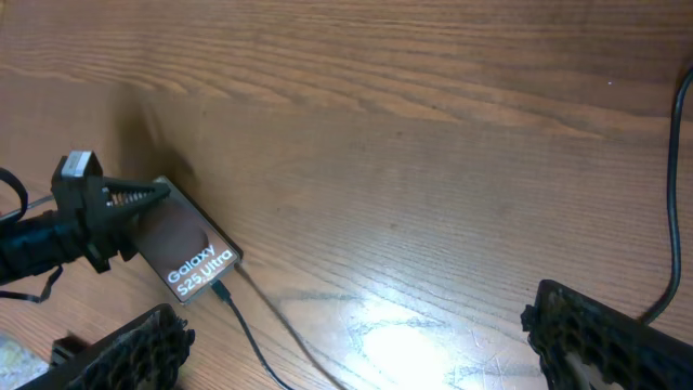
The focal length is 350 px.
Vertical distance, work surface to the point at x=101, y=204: 4 inches
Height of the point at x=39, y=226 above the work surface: 5 inches
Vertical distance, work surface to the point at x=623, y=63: 0 inches
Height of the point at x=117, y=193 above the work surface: 3 inches
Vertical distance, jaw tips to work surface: 9 inches
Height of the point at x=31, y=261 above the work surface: 5 inches
